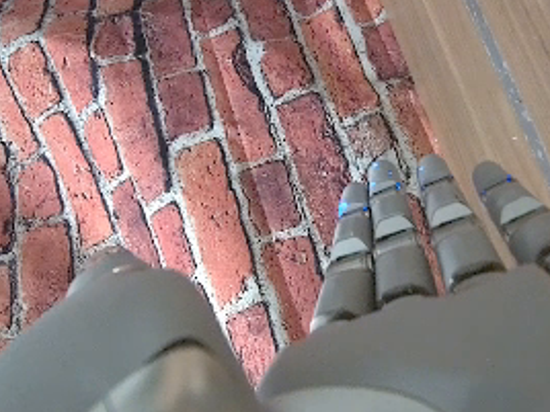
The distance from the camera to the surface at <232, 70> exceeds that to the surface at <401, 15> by 0.099 meters.
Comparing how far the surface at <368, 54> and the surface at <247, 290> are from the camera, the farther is the surface at <368, 54>.
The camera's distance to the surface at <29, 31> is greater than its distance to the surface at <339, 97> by 0.126 meters.
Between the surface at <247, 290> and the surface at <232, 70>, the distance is 0.268 meters.
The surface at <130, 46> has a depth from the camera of 0.649 meters.
